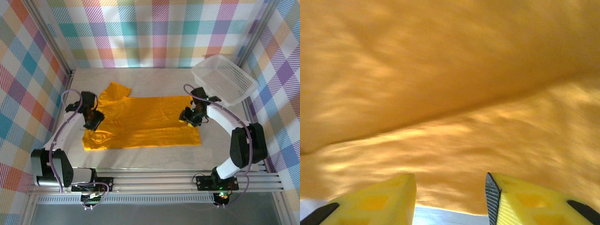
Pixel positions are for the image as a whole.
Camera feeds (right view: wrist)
Q1. How far are the fingers' ends from the cloth at column 450, row 93? Use a full sentence.
A1. The distance from the fingertips to the cloth at column 450, row 93 is 0.080 m.

